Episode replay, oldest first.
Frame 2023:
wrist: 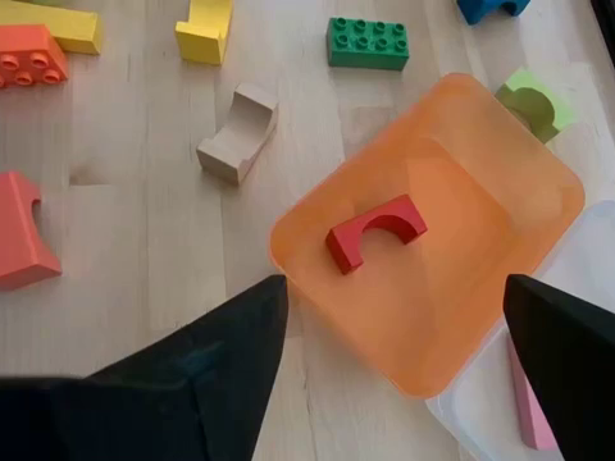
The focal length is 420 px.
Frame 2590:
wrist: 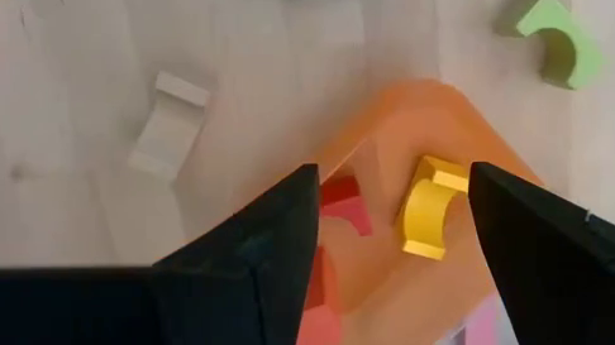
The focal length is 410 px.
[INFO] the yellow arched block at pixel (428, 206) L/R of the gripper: Right.
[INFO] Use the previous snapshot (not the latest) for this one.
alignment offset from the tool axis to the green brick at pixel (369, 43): 0.2 centimetres left, then 7.9 centimetres up.
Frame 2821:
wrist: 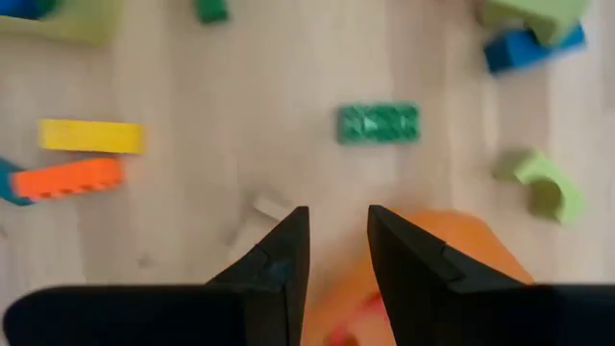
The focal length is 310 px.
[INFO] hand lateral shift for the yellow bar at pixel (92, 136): 18.5 centimetres left.
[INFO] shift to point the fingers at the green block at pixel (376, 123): 4.5 centimetres right, then 0.4 centimetres up.
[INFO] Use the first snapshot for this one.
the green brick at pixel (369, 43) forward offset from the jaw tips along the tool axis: 26.5 centimetres.
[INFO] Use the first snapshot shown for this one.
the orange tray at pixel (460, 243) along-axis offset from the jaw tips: 20.1 centimetres.
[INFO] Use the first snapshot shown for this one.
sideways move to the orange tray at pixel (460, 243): 6.8 centimetres right.
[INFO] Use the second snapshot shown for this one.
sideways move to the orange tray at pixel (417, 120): 3.3 centimetres right.
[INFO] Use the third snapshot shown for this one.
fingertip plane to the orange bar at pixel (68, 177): 12.5 centimetres.
